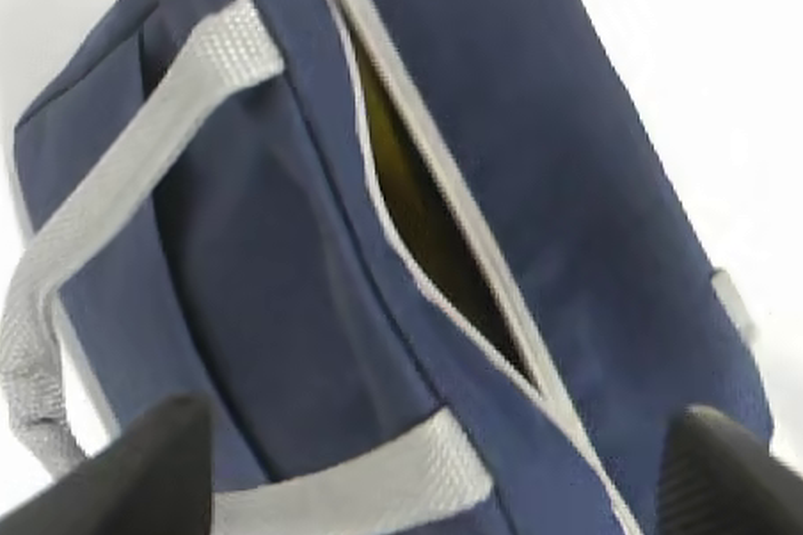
The Euclidean distance from the gripper fingertips to the slit at pixel (397, 178) is 3 in.
